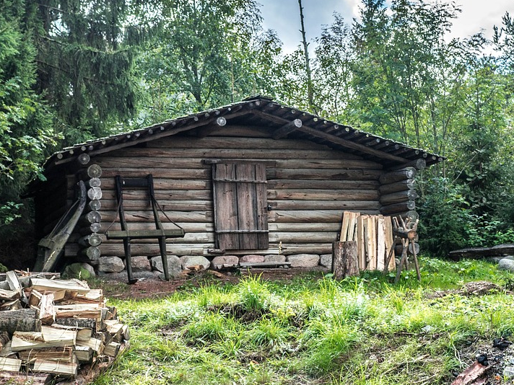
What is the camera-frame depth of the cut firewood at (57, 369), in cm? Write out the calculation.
Opposite edges: (32, 366), (77, 369)
Physical span across the line of sight ≈ 35.8 cm
Apparent span = √((77 - 32)² + (369 - 366)²) = 45 px
Focal length ≈ 640 px
Depth = focal length × physical span / apparent span = 640 × 35.8 / 45 = 509.2 cm
